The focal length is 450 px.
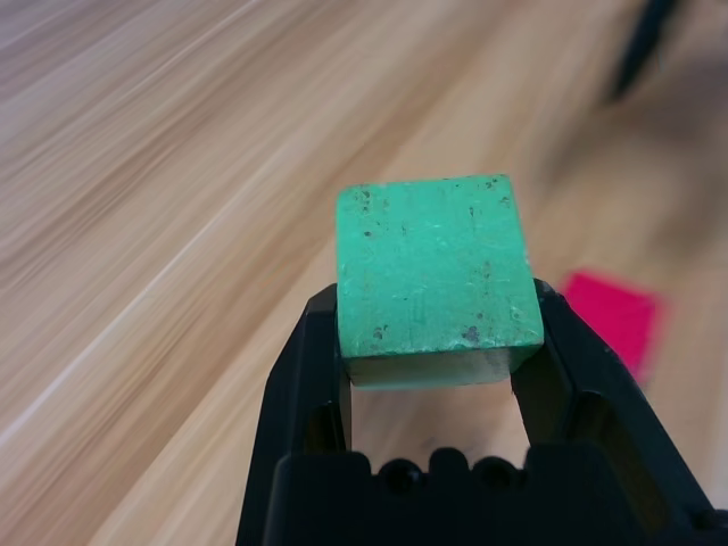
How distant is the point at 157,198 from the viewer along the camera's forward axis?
1.090ft

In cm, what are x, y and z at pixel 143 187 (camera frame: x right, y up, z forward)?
(-17.0, 6.5, 34.2)

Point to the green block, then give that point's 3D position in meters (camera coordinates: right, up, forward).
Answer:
[438, 276], at (0.015, -0.001, 0.091)

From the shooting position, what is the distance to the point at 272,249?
0.287m

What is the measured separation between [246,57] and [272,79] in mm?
55

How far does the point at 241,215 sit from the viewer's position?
30.9 cm

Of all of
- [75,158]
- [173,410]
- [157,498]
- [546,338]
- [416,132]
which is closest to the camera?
[546,338]

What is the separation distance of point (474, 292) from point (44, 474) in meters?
0.244

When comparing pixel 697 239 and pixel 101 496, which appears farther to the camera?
pixel 697 239

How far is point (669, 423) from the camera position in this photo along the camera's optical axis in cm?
19.4

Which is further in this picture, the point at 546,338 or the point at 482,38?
the point at 482,38

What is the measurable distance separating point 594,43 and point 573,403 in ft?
1.247

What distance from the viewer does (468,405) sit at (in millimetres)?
212

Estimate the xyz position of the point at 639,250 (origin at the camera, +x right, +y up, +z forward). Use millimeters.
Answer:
(152, 12, 247)

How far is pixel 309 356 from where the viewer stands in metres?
0.089

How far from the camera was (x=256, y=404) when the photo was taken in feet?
0.746

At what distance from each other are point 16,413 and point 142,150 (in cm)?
21.9

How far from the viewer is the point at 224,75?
16.54 inches
